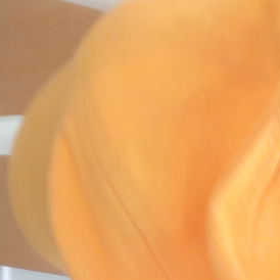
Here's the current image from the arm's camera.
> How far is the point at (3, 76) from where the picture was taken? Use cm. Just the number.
209.4
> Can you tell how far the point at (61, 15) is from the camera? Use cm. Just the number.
192.9
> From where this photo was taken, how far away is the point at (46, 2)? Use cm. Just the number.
193.6
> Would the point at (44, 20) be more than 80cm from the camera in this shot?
Yes.
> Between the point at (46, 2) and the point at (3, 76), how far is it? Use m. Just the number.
0.312
